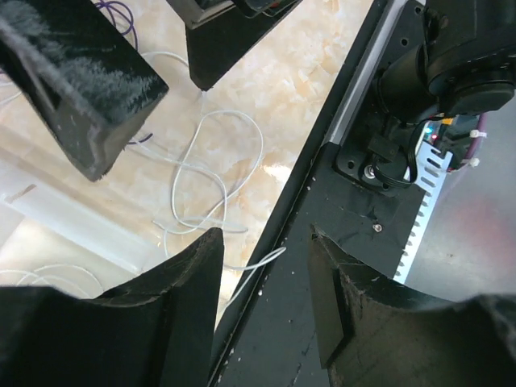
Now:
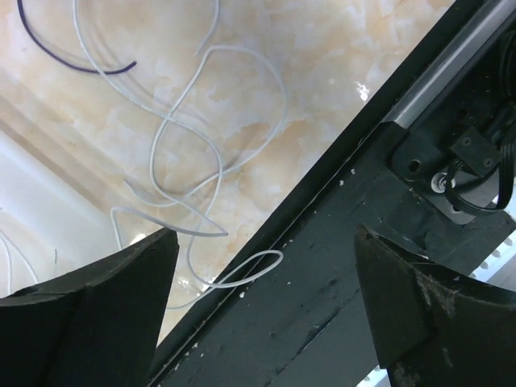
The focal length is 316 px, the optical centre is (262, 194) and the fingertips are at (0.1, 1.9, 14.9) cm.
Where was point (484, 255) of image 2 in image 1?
[414, 216]
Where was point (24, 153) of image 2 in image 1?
[84, 206]
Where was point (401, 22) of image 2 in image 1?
[315, 84]
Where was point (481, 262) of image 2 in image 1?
[414, 221]
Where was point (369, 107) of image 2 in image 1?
[310, 138]
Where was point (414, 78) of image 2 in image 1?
[332, 115]
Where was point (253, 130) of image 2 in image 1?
[241, 165]
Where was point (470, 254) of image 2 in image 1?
[405, 217]
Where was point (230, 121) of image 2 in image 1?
[224, 161]
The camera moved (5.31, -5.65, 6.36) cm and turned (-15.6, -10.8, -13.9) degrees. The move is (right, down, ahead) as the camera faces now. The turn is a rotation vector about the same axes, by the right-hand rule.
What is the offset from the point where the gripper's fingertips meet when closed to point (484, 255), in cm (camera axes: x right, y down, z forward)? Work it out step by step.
In image 1: (414, 216)
Lens distortion: small
Without the rotation = (414, 216) rotated by (15.6, 10.8, 13.9) degrees = (495, 176)
Parallax in y = 176 - 255 = -79 px
Pixels from centre = 176 - 194 = -18 px
Depth = (focal length · move down - pixels from centre · move ahead) / parallax = (316 · (-5.65) - (-18) · 6.36) / (-79) = (-1785.4 - (-114.48)) / (-79) = -1670.92 / (-79) = 21.2 cm
Right of the camera ≈ 15.1 cm
Down from the camera ≈ 4.2 cm
Offset = (right, down, depth) - fingertips = (15.1, 4.2, 21.2) - (0.1, 1.9, 14.9) = (15.0, 2.3, 6.3) cm
If I closed now, would that point be between the fingertips? no
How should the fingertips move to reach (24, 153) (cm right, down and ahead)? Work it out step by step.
In image 1: (84, 206)
Lens distortion: small
Without the rotation = (84, 206) rotated by (15.6, 10.8, 13.9) degrees = (162, 87)
Parallax in x = 162 - 24 = 138 px
Pixels from centre = 162 - 262 = -100 px
Depth = (focal length · move right - pixels from centre · move ahead) / parallax = (316 · 5.31 - (-100) · 6.36) / 138 = (1677.96 - (-636)) / 138 = 2313.96 / 138 = 16.8 cm
Right of the camera = (x - centre x) · depth / focal length = (24 - 262) · 16.8 / 316 = -12.7 cm
Down from the camera = (y - centre y) · depth / focal length = (153 - 194) · 16.8 / 316 = -2.2 cm
Offset = (right, down, depth) - fingertips = (-12.7, -2.2, 16.8) - (0.1, 1.9, 14.9) = (-12.8, -4.1, 1.9) cm
If I closed now, would that point be between the fingertips? no
